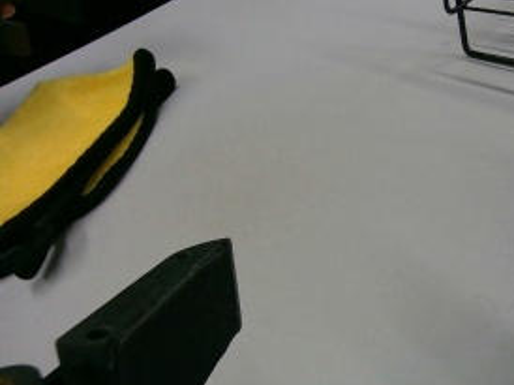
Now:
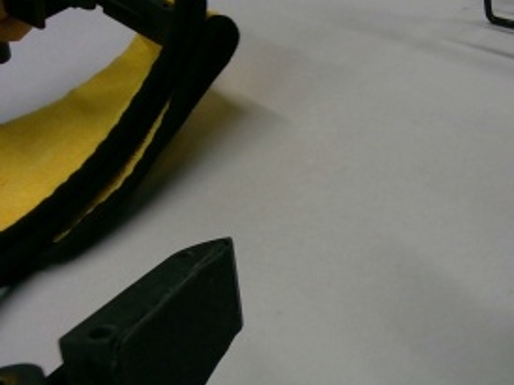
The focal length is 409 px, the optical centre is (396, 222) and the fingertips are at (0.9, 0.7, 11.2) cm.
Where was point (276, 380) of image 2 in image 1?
[266, 380]
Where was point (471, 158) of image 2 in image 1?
[447, 177]
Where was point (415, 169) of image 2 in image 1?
[396, 188]
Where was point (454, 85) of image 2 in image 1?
[433, 112]
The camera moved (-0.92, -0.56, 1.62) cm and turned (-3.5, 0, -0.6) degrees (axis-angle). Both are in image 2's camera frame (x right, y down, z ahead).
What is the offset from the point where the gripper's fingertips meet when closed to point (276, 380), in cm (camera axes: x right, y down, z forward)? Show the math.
In image 1: (266, 380)
Lens distortion: small
Corrected for the turn = (266, 380) rotated by (3.5, 0, 0.6) degrees = (267, 351)
Disparity in y = 351 - 380 = -29 px
Pixels from centre = 351 - 222 = 129 px
Depth = (focal length × move down - pixels from centre × move ahead) / disparity = (409 × (-0.56) - 129 × 1.62) / (-29) = (-229.04 - 208.98) / (-29) = -438.02 / (-29) = 15.1 cm
Right of the camera = (x - centre x) × depth / focal length = (276 - 396) × 15.1 / 409 = -4.4 cm
Down from the camera = (y - centre y) × depth / focal length = (380 - 222) × 15.1 / 409 = 5.8 cm
From the fingertips = (right, down, depth) - fingertips = (-4.4, 5.8, 15.1) - (0.9, 0.7, 11.2) = (-5.3, 5.1, 3.9) cm
Is that point where the fingertips would close? no
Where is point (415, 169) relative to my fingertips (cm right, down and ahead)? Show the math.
In image 1: (396, 188)
Lens distortion: small
Corrected for the turn = (396, 188) rotated by (3.5, 0, 0.6) degrees = (396, 163)
Disparity in x = 396 - 415 = -19 px
Pixels from centre = 396 - 396 = 0 px
Depth = (focal length × move right - pixels from centre × move ahead) / disparity = (409 × (-0.92) - 0 × 1.62) / (-19) = (-376.28 - 0) / (-19) = -376.28 / (-19) = 19.8 cm
Right of the camera = (x - centre x) × depth / focal length = (415 - 396) × 19.8 / 409 = 0.9 cm
Down from the camera = (y - centre y) × depth / focal length = (169 - 222) × 19.8 / 409 = -2.6 cm
From the fingertips = (right, down, depth) - fingertips = (0.9, -2.6, 19.8) - (0.9, 0.7, 11.2) = (0.0, -3.3, 8.6) cm
Is that point where the fingertips would close? no
